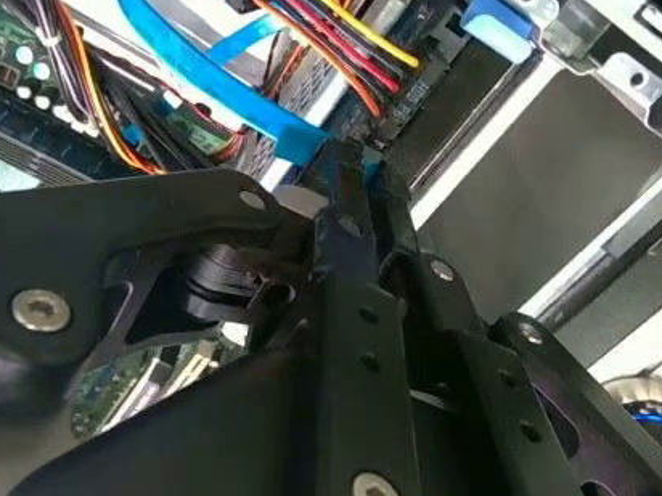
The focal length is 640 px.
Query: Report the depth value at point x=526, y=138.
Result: Around 0.267 m.
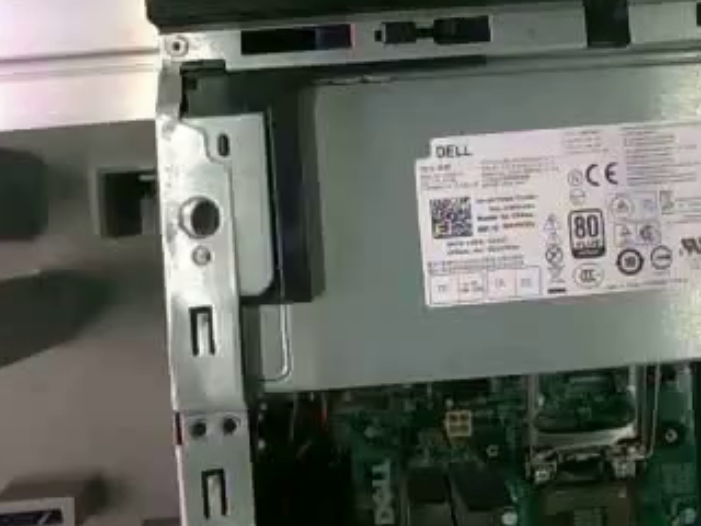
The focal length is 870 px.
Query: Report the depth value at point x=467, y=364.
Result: Around 0.221 m.
